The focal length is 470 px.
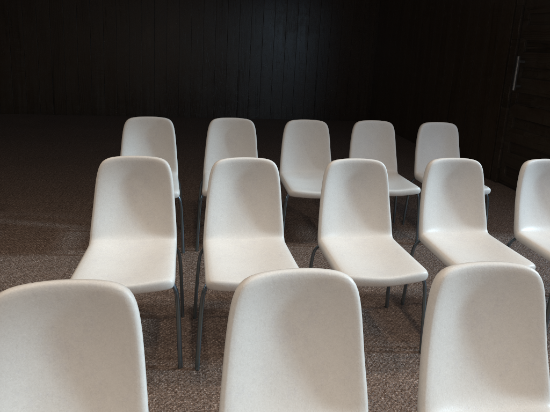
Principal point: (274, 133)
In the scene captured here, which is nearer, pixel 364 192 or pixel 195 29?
pixel 364 192

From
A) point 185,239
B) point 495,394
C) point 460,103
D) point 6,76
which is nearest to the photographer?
point 495,394

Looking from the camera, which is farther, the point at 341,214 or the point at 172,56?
the point at 172,56

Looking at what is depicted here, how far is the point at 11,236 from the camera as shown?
137 inches

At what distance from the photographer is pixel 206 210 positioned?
2.47 m

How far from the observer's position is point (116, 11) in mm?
8098

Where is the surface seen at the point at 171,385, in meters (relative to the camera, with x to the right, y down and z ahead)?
(-0.46, 1.12, 2.09)

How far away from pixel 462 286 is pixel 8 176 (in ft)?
15.5

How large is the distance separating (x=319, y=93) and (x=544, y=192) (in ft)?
20.7

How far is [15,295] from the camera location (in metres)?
1.17

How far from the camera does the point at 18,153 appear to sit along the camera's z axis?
5700 millimetres

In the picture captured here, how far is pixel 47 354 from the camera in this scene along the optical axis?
4.02 feet

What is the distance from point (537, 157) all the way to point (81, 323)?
495cm

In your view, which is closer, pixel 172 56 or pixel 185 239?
pixel 185 239

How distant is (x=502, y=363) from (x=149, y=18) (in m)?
7.83

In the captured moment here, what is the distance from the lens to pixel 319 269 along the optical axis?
4.42ft

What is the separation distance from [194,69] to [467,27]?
15.3ft

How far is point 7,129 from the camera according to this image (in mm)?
6927

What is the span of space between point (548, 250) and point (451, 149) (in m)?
1.57

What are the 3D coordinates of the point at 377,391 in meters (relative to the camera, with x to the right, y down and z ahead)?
(0.46, 1.16, 2.12)

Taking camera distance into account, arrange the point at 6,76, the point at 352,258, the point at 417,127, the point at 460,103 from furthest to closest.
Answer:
the point at 6,76, the point at 417,127, the point at 460,103, the point at 352,258

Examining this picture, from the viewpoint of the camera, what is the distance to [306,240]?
3666 millimetres

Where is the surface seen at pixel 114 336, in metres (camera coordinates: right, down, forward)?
(-0.42, 0.53, 1.24)
